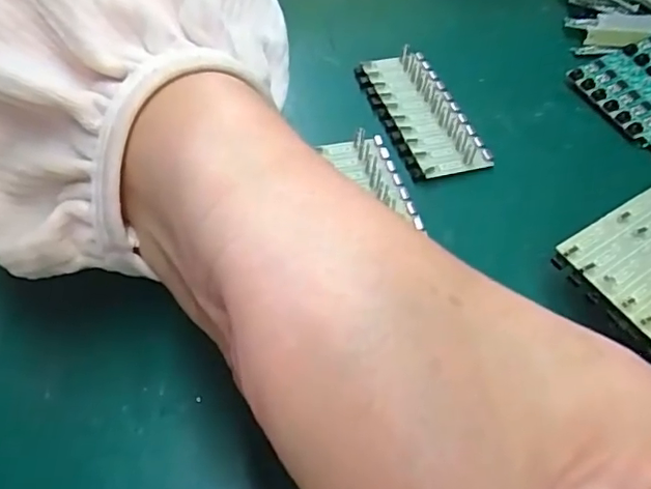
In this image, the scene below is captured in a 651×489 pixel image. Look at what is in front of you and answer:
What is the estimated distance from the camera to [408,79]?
0.281 m

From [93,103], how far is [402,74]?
0.170 m

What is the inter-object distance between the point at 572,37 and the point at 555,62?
21mm

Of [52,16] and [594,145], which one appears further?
[594,145]

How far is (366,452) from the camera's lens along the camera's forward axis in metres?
0.087

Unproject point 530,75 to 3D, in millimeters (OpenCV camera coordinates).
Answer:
(102, -85, 290)

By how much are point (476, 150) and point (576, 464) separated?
0.174 m

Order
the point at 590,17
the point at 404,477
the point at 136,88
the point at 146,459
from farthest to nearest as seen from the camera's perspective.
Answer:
the point at 590,17
the point at 146,459
the point at 136,88
the point at 404,477

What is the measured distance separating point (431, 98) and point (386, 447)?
0.699ft

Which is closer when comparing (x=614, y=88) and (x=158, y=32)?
(x=158, y=32)

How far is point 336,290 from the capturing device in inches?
3.83

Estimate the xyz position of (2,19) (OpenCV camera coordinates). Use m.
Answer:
(-0.092, -0.064, 0.165)

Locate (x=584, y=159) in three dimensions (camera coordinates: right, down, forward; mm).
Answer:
(118, -39, 265)

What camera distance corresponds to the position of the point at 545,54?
0.297 meters

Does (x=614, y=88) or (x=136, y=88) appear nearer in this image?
(x=136, y=88)

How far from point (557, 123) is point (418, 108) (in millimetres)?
66

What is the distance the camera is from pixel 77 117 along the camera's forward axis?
151mm

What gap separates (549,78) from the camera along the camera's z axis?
288mm

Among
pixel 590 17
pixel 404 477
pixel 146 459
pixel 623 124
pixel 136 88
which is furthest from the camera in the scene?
pixel 590 17

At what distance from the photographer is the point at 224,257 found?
11.0 centimetres

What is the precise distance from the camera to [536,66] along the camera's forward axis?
0.293 meters

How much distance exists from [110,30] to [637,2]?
0.268m

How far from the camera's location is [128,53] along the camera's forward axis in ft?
0.496
